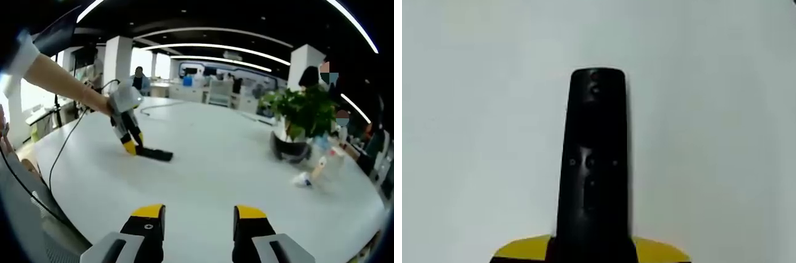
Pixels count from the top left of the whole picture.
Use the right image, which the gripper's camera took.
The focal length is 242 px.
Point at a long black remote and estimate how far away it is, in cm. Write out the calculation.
Location: (594, 177)
Opposite edges: (560, 192), (628, 192)
Apparent span = 628 - 560 = 68 px
Real span ≈ 3.3 cm
Depth = focal length * real span / apparent span = 242 * 3.3 / 68 = 11.7 cm
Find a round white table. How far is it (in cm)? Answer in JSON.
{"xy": [432, 50], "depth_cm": 19.4}
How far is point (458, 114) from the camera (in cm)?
15.8
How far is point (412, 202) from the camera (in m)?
0.126
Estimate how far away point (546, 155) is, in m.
0.144
